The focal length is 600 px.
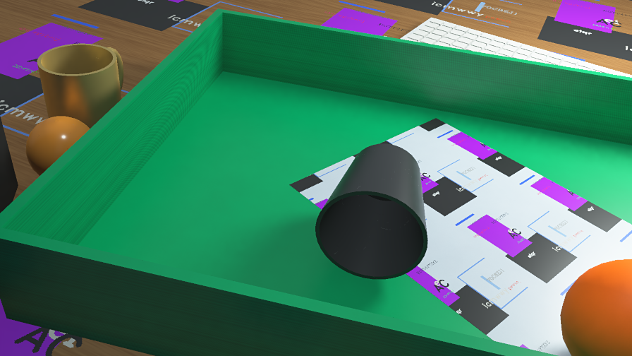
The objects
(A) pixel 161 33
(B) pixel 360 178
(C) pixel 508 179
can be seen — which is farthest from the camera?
(A) pixel 161 33

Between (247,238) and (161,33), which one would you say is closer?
(247,238)

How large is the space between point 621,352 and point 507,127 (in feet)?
1.143

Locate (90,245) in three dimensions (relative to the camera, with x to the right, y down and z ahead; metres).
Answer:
(-0.171, 0.051, 0.458)

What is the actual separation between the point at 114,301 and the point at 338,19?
62.3 centimetres

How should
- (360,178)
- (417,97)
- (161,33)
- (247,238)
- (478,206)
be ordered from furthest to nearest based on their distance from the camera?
(161,33) > (417,97) > (478,206) > (247,238) > (360,178)

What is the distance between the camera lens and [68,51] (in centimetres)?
55.4

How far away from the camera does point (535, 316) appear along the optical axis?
436mm

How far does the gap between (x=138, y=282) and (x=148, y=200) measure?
0.549ft

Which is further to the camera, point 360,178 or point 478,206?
point 478,206

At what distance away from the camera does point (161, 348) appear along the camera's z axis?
0.380 meters

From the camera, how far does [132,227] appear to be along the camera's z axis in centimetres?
47.8

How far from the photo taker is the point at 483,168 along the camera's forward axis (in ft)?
1.928

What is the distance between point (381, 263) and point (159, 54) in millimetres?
432

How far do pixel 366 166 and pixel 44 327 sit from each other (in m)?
0.246

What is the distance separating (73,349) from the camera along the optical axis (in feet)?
1.261

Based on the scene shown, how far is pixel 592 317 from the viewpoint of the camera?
359 mm

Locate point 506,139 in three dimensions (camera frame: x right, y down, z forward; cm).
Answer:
(20.2, -4.1, 63.7)

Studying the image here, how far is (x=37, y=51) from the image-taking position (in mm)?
720

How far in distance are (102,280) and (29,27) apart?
21.40 inches

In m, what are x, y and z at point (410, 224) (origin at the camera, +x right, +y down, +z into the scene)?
(0.073, 0.037, 0.469)

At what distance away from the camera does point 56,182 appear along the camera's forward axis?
0.411 meters

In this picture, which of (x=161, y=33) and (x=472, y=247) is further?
(x=161, y=33)
